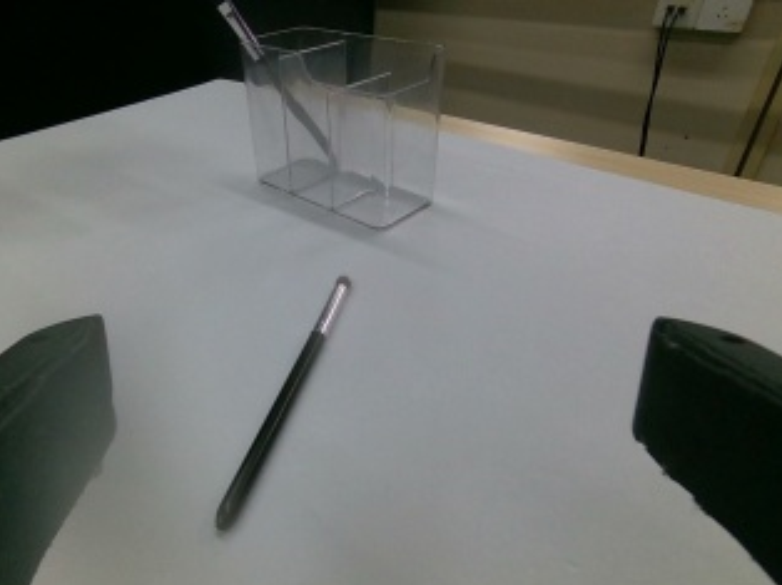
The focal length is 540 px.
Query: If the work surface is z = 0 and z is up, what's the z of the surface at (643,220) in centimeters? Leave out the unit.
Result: 0.0
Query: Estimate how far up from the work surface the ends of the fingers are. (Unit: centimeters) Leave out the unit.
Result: 9.7
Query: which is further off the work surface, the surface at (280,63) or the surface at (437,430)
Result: surface at (280,63)
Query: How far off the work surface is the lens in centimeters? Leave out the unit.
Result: 16.9
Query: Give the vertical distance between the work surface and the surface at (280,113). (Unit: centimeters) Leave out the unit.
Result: 6.0
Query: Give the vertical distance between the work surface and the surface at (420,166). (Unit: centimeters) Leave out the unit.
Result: 3.2
